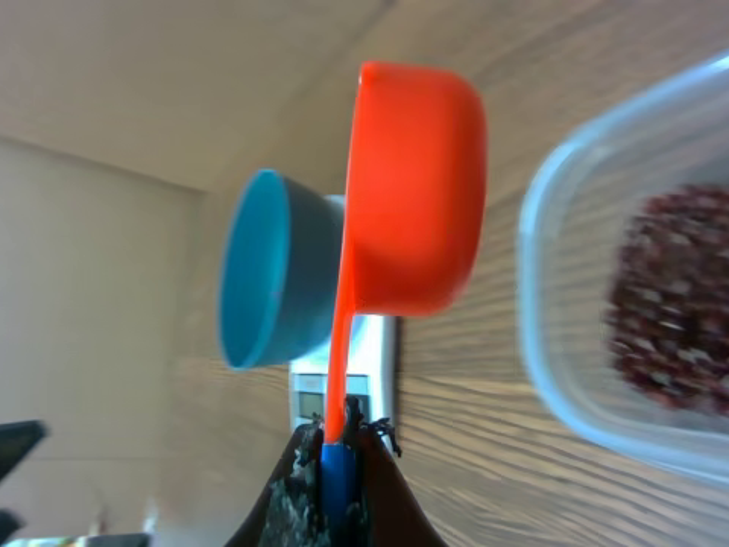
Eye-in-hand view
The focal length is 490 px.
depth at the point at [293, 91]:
0.69 m.
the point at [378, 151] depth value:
0.10 m.
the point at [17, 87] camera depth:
0.73 m.
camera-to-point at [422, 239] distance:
0.10 m.
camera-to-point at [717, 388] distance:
0.17 m.
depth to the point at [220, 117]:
0.78 m.
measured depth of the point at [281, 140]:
0.72 m.
